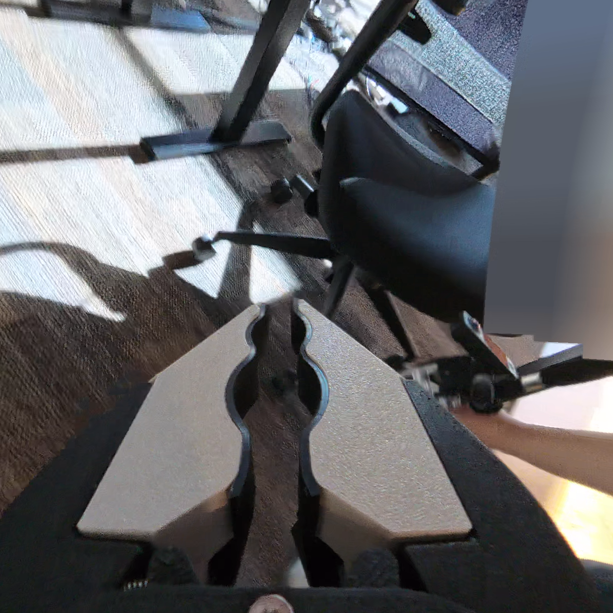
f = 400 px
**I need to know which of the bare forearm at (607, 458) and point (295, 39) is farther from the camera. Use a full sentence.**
Between the bare forearm at (607, 458) and point (295, 39), the one lying at greater depth is point (295, 39).

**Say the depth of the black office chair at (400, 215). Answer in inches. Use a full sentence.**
Along the camera's viewing axis, the black office chair at (400, 215) is 26.9in out.

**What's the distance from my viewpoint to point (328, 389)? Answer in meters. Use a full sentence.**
From the viewpoint of this photo, point (328, 389) is 0.093m away.

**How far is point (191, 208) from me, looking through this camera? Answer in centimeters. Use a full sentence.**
In this image, the depth of point (191, 208) is roughly 108.0cm.

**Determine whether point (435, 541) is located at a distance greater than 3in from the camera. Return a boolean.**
false

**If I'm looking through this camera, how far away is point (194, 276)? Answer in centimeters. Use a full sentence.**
The z-distance from the camera to point (194, 276) is 97.7cm.

